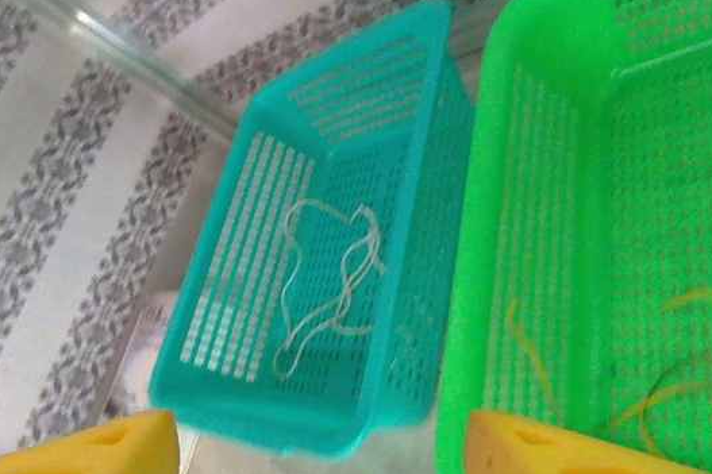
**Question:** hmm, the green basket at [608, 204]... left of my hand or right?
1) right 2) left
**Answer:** 1)

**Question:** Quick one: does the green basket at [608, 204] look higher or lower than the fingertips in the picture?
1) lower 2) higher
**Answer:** 2)

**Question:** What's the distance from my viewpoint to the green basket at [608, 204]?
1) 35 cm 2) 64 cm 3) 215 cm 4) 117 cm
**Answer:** 1)

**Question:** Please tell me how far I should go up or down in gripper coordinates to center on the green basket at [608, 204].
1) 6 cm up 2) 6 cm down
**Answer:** 2)

